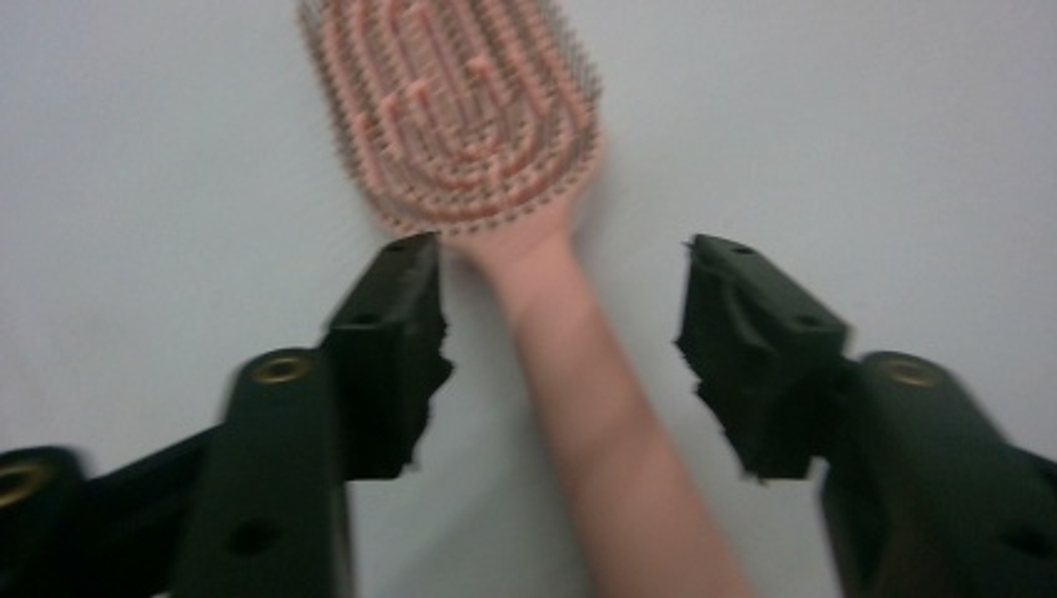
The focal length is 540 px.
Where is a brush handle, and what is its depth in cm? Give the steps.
Position in the image: (651, 536)
Opposite edges: (554, 458), (652, 409)
Size in pixels = √((652 - 554)² + (458 - 409)²) = 110 px
Physical size ≈ 2.1 cm
Distance from the camera = focal length · physical size / size in pixels = 540 · 2.1 / 110 = 10.3 cm
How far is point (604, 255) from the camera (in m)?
0.149
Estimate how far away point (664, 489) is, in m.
0.095
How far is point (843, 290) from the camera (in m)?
0.139
